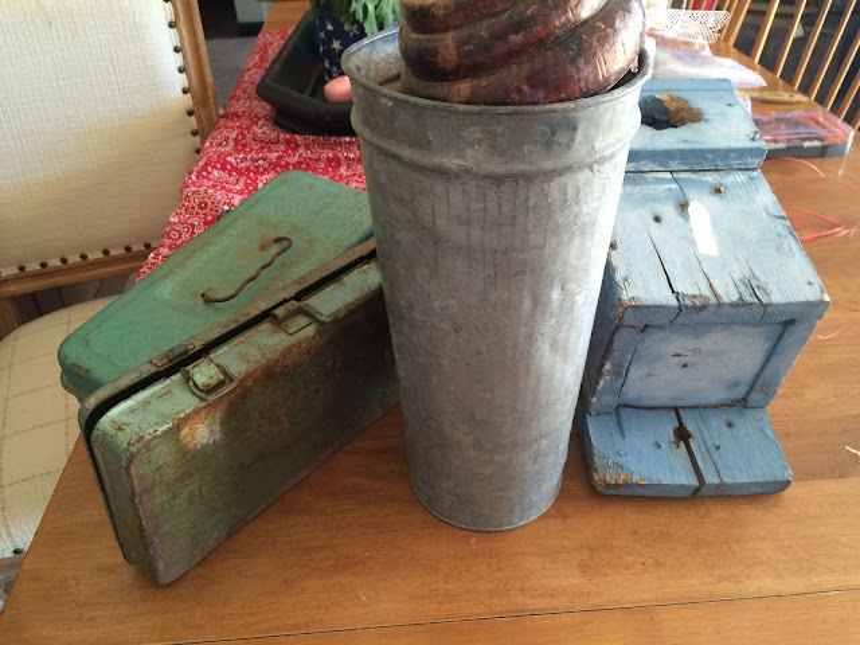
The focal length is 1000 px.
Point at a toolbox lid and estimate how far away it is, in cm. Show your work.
Position in the image: (218, 276)
Edge pixels: (65, 375), (363, 192)
Apparent size = √((363 − 65)² + (375 − 192)²) = 350 px
Real size ≈ 31.4 cm
Distance from the camera = focal length × real size / apparent size = 1000 × 31.4 / 350 = 89.7 cm
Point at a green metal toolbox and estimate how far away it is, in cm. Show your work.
Position in the image: (233, 370)
Edge pixels: (116, 535), (362, 192)
Apparent size = √((362 − 116)² + (535 − 192)²) = 422 px
Real size ≈ 34.2 cm
Distance from the camera = focal length × real size / apparent size = 1000 × 34.2 / 422 = 81.0 cm
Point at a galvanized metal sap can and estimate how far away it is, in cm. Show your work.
Position in the image: (488, 276)
Edge pixels: (484, 106), (496, 530)
Apparent size = √((496 − 484)² + (530 − 106)²) = 424 px
Real size ≈ 29.2 cm
Distance from the camera = focal length × real size / apparent size = 1000 × 29.2 / 424 = 68.9 cm
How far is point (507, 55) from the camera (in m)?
0.622
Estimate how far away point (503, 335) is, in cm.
71.0
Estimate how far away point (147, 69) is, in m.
1.209
